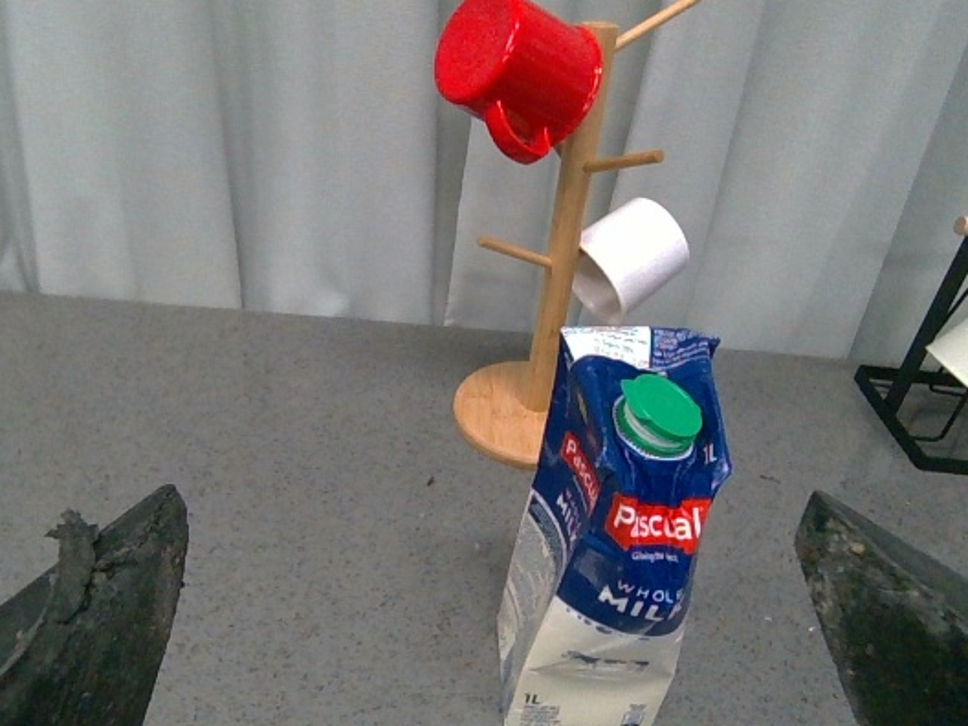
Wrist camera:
Measured along the approach axis, the fingertips are short of the red mug at [519, 66] by 34 cm.
The approach depth from the fingertips to the green cap at [659, 415] is about 15 cm.
Along where the gripper points, the separation between its tips and the cup at [633, 250] is 41 cm.
Measured along the approach axis, the fingertips are short of the milk carton at [633, 464] by 14 cm.
You point straight at the red mug at [519, 66] after moving 4 cm to the right and 2 cm up.
I need to move sideways to line up with the green cap at [659, 415], and the move is 8 cm to the right.
